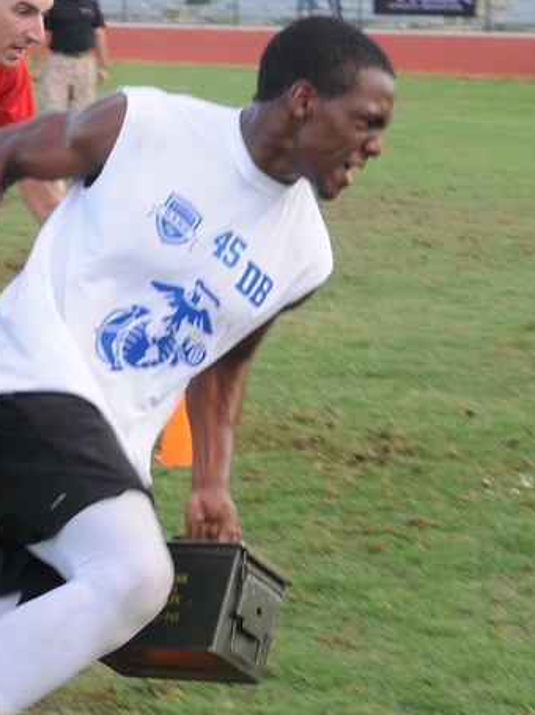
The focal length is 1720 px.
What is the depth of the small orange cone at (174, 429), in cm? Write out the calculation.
Opposite edges: (181, 397), (180, 467)
Real size ≈ 29.8 cm
Size in pixels = √((181 - 180)² + (467 - 397)²) = 70 px
Depth = focal length · real size / size in pixels = 1720 · 29.8 / 70 = 732.2 cm
